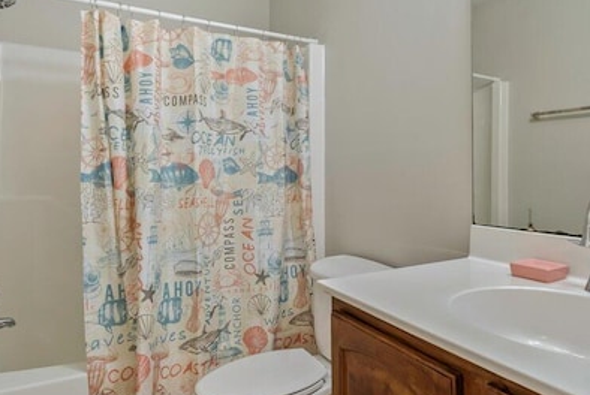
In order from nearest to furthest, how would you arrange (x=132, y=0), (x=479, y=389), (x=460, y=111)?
(x=479, y=389) < (x=460, y=111) < (x=132, y=0)

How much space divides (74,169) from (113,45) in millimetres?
879

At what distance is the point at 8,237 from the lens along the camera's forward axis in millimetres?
2236

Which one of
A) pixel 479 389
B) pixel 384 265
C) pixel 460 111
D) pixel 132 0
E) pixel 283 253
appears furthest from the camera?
pixel 132 0

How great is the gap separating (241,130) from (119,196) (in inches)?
22.0

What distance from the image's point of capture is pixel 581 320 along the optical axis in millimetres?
816

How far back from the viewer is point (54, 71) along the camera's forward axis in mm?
2303

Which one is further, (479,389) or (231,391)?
(231,391)

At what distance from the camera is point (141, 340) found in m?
1.69

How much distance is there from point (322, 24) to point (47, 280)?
6.18 feet

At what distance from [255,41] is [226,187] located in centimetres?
68

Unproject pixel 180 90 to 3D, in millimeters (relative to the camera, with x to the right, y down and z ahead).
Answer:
(-460, -447, 1805)

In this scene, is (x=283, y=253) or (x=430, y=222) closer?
(x=430, y=222)

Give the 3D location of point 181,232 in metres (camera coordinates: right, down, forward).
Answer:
(-0.45, 0.14, 1.81)

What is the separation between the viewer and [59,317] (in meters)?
2.30

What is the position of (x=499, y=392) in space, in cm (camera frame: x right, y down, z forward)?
(29, 28, 57)

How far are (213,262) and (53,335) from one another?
40.9 inches

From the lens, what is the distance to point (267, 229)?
1942 mm

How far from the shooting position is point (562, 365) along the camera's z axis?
52 centimetres

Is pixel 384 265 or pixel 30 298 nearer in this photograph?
pixel 384 265

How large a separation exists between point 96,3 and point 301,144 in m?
1.00

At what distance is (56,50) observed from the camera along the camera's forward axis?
7.55 feet

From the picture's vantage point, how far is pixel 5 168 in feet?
7.33
